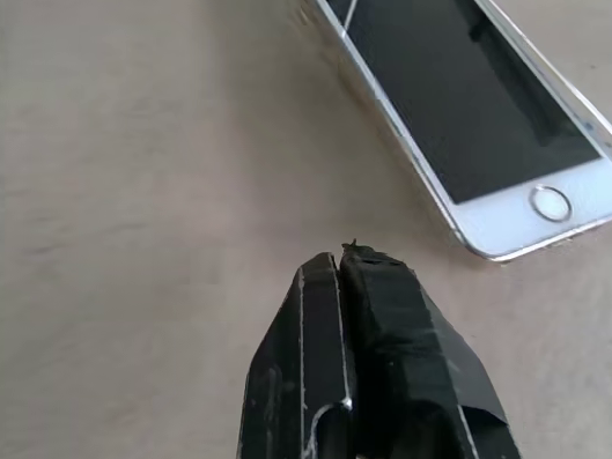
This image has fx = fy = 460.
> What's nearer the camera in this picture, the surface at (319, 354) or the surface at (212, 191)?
the surface at (319, 354)
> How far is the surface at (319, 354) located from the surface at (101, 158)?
about 94 millimeters
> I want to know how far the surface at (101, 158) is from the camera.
about 126 millimeters
